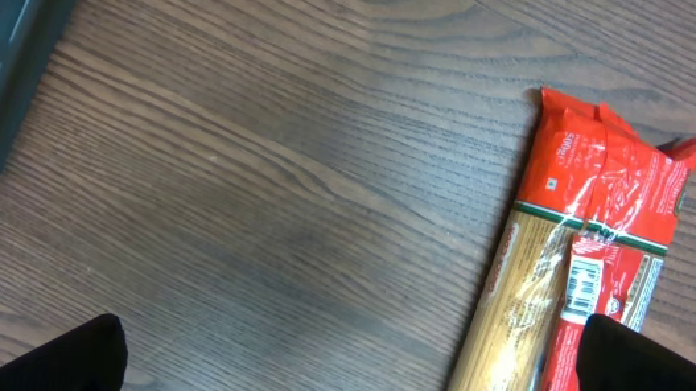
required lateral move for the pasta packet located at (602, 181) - right
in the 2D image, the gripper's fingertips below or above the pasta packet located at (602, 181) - below
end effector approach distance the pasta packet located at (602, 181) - 12.4 cm
